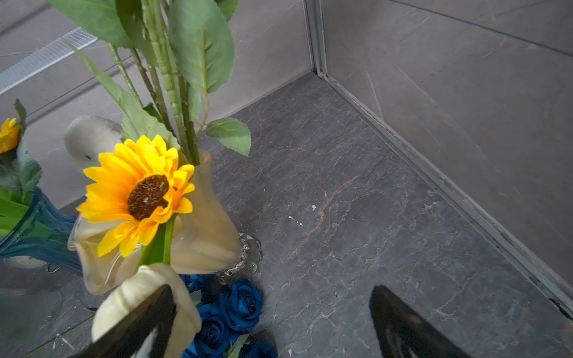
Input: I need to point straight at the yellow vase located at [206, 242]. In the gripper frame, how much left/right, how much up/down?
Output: Left: 3.1 inches; down: 2.7 inches.
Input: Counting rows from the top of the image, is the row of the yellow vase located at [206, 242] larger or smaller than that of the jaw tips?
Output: Smaller.
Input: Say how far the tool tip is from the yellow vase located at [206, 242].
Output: 5.8 inches.
